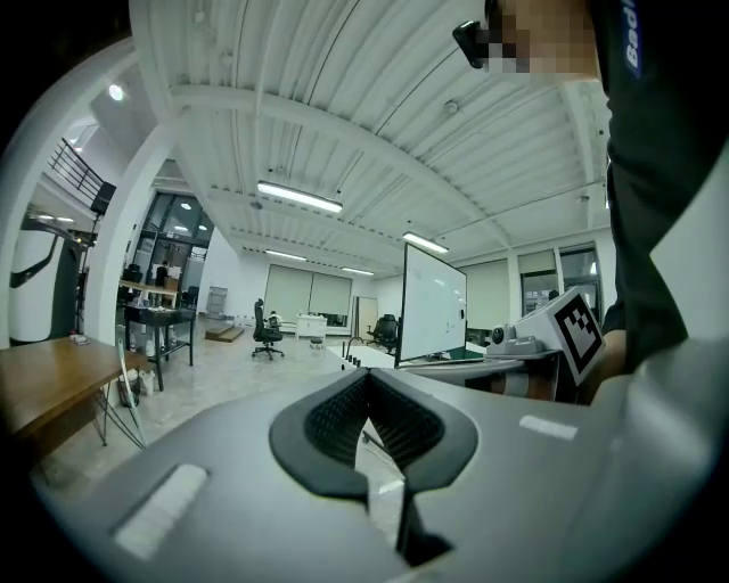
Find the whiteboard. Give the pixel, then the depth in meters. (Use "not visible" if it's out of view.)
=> (434, 302), 1.46 m
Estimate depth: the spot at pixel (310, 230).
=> approximately 3.81 m
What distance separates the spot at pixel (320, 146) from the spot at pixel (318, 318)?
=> approximately 5.05 m
